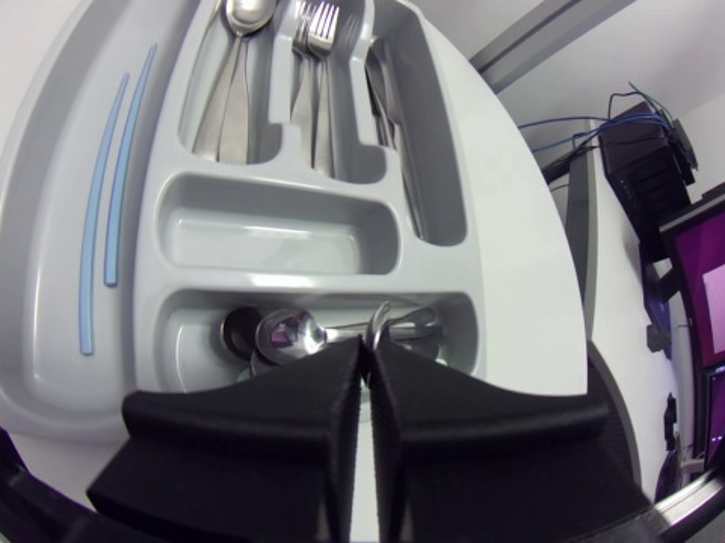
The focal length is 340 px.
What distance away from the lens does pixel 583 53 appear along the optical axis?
621mm

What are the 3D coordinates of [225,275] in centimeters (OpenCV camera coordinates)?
(-5.8, 0.2, 13.9)

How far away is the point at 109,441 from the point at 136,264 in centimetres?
9.3

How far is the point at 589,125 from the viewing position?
0.751 metres

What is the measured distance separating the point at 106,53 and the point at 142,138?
9.1 centimetres

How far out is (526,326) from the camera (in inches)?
12.14

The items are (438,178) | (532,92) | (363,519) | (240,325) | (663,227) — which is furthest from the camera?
(532,92)

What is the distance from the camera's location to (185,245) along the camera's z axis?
158mm

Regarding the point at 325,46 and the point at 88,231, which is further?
the point at 325,46

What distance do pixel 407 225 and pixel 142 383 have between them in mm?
158

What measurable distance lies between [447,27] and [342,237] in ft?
2.142

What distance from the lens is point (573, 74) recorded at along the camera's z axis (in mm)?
703

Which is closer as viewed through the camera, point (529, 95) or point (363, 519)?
point (363, 519)

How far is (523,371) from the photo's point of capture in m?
0.290

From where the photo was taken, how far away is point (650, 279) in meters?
0.674

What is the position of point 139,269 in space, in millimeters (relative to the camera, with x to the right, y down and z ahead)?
(-90, 0, 118)

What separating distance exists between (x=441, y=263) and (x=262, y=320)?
0.369 feet

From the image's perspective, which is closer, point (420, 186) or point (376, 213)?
point (376, 213)

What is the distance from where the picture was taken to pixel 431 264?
20.2 centimetres

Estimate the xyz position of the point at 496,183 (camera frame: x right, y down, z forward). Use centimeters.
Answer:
(14.6, -9.5, 34.6)

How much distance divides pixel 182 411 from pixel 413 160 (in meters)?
0.257

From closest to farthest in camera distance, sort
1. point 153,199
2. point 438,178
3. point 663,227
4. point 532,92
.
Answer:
point 153,199 → point 438,178 → point 663,227 → point 532,92

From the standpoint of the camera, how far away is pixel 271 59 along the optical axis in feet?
0.669
